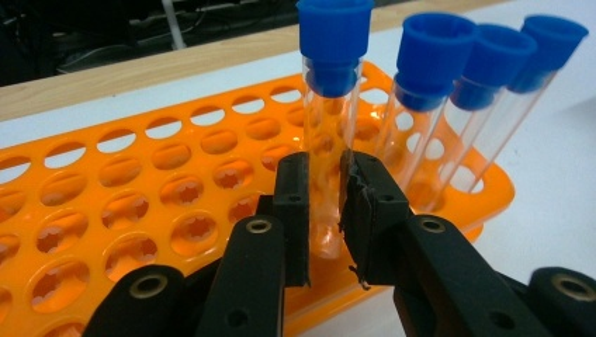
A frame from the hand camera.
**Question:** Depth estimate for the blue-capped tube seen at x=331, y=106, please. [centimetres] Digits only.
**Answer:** 6.7

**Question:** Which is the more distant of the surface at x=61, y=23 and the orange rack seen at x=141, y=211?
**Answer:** surface at x=61, y=23

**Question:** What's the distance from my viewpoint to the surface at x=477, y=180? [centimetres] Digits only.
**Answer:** 12.9

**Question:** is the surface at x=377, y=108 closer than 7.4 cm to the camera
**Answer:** No.

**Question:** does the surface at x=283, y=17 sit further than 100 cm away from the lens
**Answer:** Yes.

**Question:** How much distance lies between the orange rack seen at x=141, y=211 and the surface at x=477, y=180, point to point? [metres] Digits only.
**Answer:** 0.142

